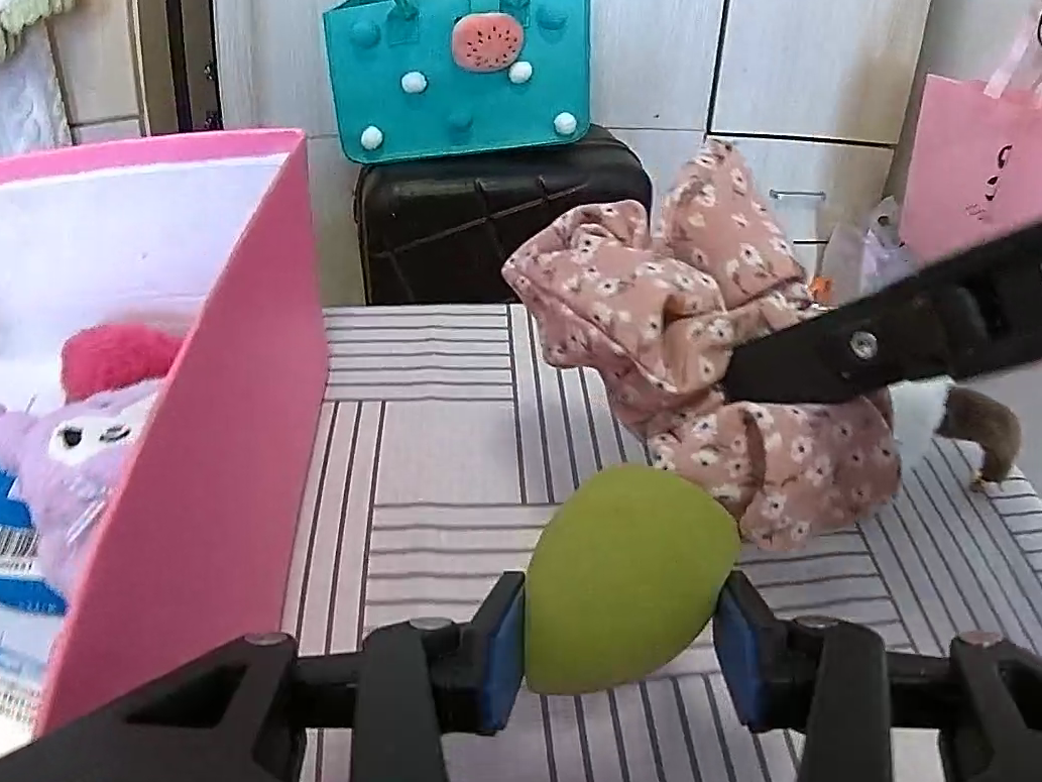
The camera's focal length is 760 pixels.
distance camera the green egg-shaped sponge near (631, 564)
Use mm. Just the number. 142
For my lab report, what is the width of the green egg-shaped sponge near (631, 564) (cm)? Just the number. 3.7
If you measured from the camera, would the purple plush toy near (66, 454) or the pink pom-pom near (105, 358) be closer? purple plush toy
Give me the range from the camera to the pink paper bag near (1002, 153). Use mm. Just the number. 802
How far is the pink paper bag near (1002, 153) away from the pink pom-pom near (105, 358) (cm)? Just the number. 92.3
